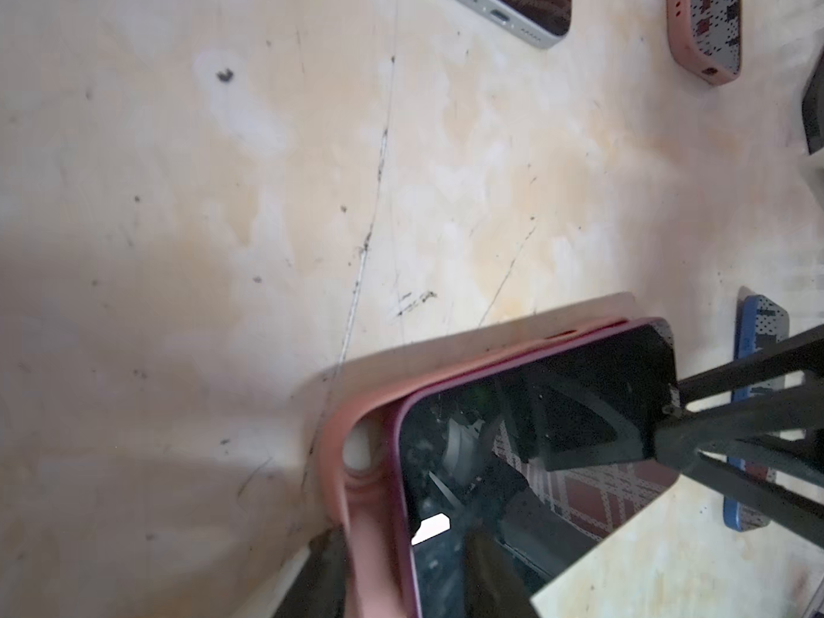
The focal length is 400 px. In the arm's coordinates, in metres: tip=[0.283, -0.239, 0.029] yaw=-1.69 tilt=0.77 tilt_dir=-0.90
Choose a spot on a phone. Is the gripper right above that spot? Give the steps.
Phone: pixel (524, 6)
Spot straight below the gripper: (368, 529)
Gap right in the image ~ 0.056 m
Gap up in the image ~ 0.156 m
Image right, in the arm's axes = (cos(yaw), sin(yaw)) = (cos(-1.69), sin(-1.69)) = (-0.119, -0.993)
Image up, in the arm's axes = (-sin(yaw), cos(yaw)) = (0.993, -0.119)
Move = gap right * image right + gap up * image up = 0.056 * (-0.119, -0.993) + 0.156 * (0.993, -0.119) = (0.148, -0.074) m
Goal = tip + move = (0.283, -0.239) + (0.148, -0.074) = (0.431, -0.313) m
Length of the move = sqrt(0.148**2 + (-0.074)**2) = 0.165 m
Lined up (within 0.02 m)? 0.165 >= 0.02, so no
